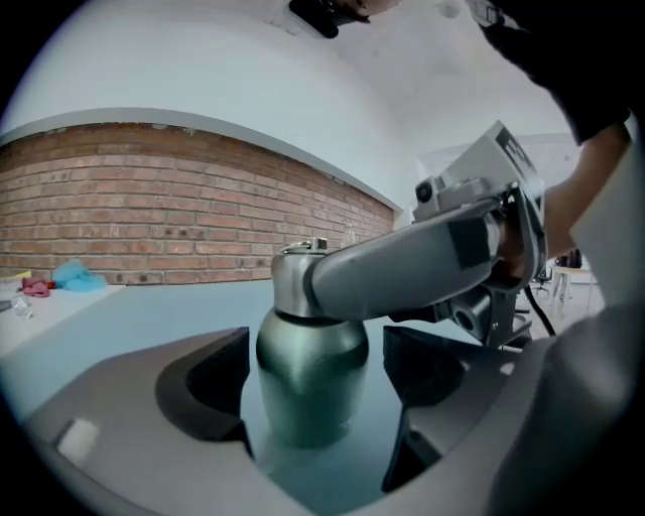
**What is the depth value of the spot at pixel (x=349, y=359) (cm)? Write numbers in words.**
Eight centimetres.

**What is the depth value of the bottle @ (x=308, y=388) (cm)? Write numbers in words.**
Eight centimetres.

**What is the depth value of the spot at pixel (x=234, y=244) (cm)? Write numbers in words.**
Fifty-nine centimetres.

**What is the depth value of the spot at pixel (x=280, y=217) (cm)? Write numbers in words.**
Seventy-three centimetres.

**What is the depth value of the spot at pixel (x=361, y=220) (cm)? Write numbers in words.**
One hundred sixteen centimetres.

**What is the depth value of the spot at pixel (x=281, y=151) (cm)? Write numbers in words.**
Sixty-four centimetres.

**Which of the spot at pixel (x=351, y=212) or the spot at pixel (x=269, y=142) is the shorter distance from the camera?**
The spot at pixel (x=269, y=142).

